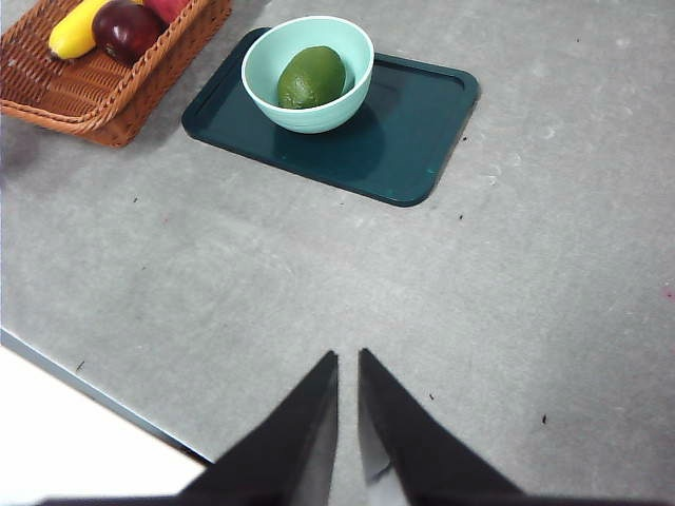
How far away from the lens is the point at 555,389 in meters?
0.33

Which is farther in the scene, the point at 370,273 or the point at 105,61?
the point at 105,61

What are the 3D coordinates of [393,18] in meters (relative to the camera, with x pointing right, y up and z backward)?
(0.053, 0.258, -0.527)

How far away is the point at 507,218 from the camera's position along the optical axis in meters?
0.39

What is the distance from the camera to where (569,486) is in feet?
0.98

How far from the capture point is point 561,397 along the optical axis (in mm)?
324

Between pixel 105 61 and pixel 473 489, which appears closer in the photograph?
pixel 473 489

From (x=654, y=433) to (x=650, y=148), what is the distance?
0.24 metres

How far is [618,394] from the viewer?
1.051 ft

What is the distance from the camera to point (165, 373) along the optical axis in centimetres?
36.8

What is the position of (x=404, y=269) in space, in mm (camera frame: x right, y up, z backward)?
(47, -14, -384)

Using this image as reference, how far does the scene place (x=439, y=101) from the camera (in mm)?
457

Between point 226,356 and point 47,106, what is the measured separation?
0.36 metres

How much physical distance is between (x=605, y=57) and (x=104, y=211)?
50.1cm

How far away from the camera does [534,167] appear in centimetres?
41.4

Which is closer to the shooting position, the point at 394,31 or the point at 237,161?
the point at 237,161

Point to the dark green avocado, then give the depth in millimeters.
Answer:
(311, 77), 410 millimeters

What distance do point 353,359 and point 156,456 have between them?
0.16 metres
